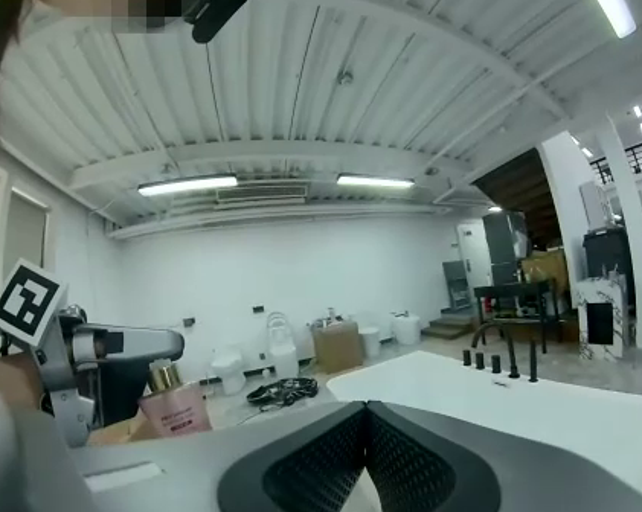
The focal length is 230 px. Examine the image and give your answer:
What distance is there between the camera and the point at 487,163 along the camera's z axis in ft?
9.01

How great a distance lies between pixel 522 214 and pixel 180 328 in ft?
18.82

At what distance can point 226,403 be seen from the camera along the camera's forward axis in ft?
7.86

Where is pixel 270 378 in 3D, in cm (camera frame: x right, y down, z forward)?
(-79.8, 176.5, 312.1)

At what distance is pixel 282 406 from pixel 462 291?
13.506 feet

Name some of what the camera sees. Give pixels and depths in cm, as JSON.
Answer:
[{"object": "bottle", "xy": [176, 407], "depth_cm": 19.9}]

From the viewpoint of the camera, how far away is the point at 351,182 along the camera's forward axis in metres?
2.97

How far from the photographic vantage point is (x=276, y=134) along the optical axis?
2467 millimetres

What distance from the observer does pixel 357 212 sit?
160.34 inches

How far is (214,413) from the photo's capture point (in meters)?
2.13

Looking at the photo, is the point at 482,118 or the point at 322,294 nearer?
the point at 482,118

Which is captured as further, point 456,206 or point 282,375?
point 456,206

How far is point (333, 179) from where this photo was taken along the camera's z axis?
131.07 inches

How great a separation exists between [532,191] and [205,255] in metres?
5.52

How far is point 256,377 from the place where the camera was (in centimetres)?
324.5

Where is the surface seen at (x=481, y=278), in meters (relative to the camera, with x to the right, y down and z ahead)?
(3.674, 0.427, 4.489)

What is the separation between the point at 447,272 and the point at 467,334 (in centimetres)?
149.9

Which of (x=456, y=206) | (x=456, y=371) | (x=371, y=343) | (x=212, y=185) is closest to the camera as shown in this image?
(x=456, y=371)
